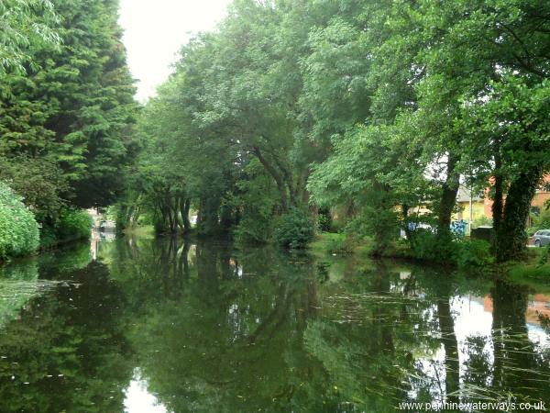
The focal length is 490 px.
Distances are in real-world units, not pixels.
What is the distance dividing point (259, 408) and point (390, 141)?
1042cm

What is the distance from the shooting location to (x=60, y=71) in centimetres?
2395

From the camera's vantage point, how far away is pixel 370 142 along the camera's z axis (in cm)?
1562

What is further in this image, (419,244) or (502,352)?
(419,244)

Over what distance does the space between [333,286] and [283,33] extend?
15.2 metres

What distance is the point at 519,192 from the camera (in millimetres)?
15609

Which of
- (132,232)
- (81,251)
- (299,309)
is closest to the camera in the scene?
(299,309)

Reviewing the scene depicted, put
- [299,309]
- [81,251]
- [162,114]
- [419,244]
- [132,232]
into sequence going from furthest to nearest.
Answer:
[132,232] → [162,114] → [81,251] → [419,244] → [299,309]

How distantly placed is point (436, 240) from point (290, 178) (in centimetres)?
1532

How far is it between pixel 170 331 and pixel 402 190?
14203 mm

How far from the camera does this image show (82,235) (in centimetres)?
3822

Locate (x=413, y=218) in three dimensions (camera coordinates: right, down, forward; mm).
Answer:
(6028, 537, 21094)

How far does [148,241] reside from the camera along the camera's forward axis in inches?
1644

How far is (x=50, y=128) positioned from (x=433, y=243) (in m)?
20.3

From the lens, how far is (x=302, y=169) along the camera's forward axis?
94.6ft

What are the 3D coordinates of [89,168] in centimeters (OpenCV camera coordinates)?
(-984, -202, 2577)

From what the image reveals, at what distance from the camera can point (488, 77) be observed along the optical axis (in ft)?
36.1

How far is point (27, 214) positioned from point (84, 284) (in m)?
7.40

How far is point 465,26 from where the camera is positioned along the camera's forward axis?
967cm

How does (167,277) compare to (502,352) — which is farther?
(167,277)

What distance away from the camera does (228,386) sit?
16.1 ft

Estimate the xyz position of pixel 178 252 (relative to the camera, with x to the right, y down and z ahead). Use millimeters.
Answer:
(-5286, 2530, 26562)

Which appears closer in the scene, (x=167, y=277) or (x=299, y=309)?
(x=299, y=309)
